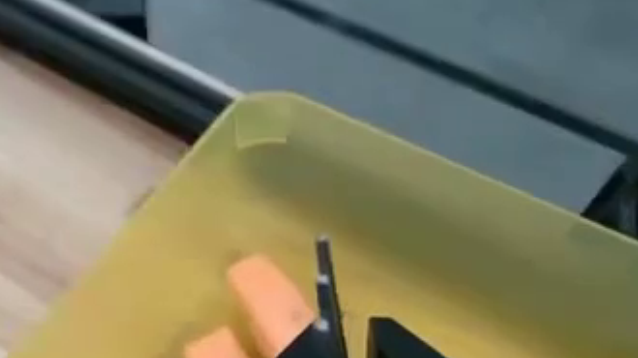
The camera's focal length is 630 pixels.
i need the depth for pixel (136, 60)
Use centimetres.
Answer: Close to 28.4 centimetres.
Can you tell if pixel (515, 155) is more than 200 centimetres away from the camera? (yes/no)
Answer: No
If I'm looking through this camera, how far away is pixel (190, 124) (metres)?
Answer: 0.275 metres or so.
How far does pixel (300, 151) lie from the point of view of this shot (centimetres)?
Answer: Somewhere near 21.5 centimetres.
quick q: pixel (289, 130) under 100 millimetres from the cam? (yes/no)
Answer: No
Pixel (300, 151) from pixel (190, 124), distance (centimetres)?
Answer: I'd say 8.0 centimetres.
